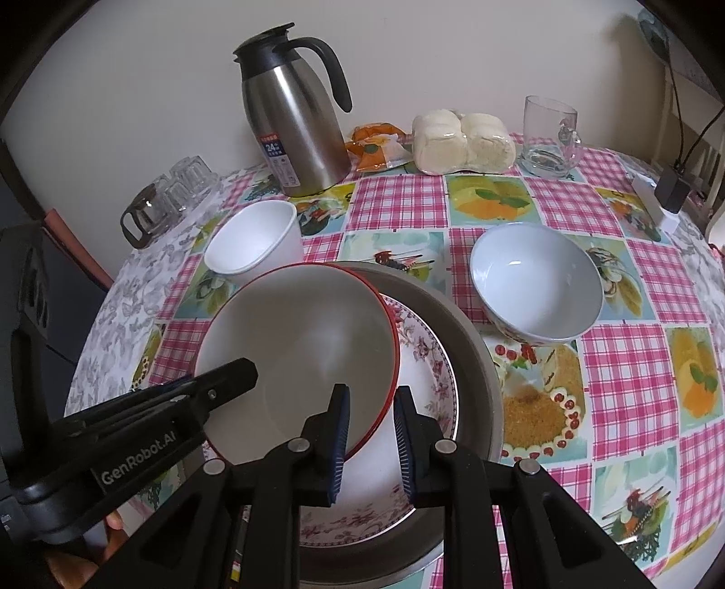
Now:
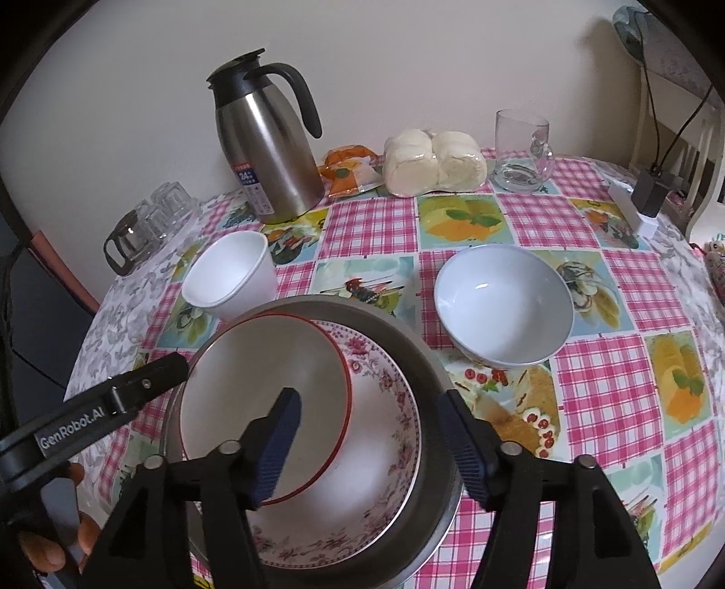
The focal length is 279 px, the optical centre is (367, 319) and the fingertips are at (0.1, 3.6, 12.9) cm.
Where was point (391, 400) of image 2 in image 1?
[426, 369]
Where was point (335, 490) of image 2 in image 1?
[364, 464]
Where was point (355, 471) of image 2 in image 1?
[385, 443]
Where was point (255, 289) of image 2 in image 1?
[280, 258]
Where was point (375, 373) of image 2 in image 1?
[410, 341]
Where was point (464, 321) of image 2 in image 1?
[498, 296]
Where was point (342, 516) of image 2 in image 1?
[370, 491]
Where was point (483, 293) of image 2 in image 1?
[516, 270]
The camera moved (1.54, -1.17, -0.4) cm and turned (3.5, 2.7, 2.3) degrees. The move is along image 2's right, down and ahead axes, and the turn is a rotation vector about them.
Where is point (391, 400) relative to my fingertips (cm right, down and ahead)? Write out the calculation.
Same point in image 1: (426, 369)
Lens distortion: small
Without the rotation = (426, 369) rotated by (-3.5, -2.7, -2.3) degrees = (415, 384)
Disparity in x = 415 - 391 = 24 px
Pixels from centre = 415 - 367 = 48 px
Depth = (focal length · move right - pixels from centre · move ahead) / disparity = (279 · 1.54 - 48 · (-0.4)) / 24 = (429.66 - (-19.2)) / 24 = 448.86 / 24 = 18.7 cm
Right of the camera ≈ 1.7 cm
Down from the camera ≈ 5.6 cm
From the fingertips = (right, down, depth) - fingertips = (1.7, 5.6, 18.7) - (0.1, 3.6, 12.9) = (1.6, 2.0, 5.8) cm
Would the fingertips close on that exact spot? no
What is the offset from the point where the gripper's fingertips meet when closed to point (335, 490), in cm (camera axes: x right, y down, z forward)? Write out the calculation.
Same point in image 1: (364, 464)
Lens distortion: too large to triangulate
Estimated depth ≈ 15.7 cm
Right of the camera ≈ -2.1 cm
Down from the camera ≈ 11.2 cm
From the fingertips = (right, down, depth) - fingertips = (-2.1, 11.2, 15.7) - (0.1, 3.6, 12.9) = (-2.2, 7.6, 2.8) cm
Would the fingertips close on that exact spot? no
